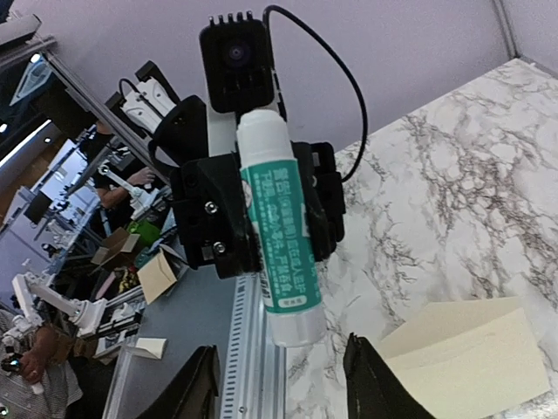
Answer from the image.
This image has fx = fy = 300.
### I'm trying to figure out the layout here. Is the glue tube on the left or the right of the envelope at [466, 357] in the photo?
left

### Seen from the camera, does the envelope have to move closer or farther to get over to the glue tube?
closer

### Does the envelope need to move down or up in the image so that it reaches the glue tube?
up

### Does the glue tube measure under 2.9 cm across?
yes

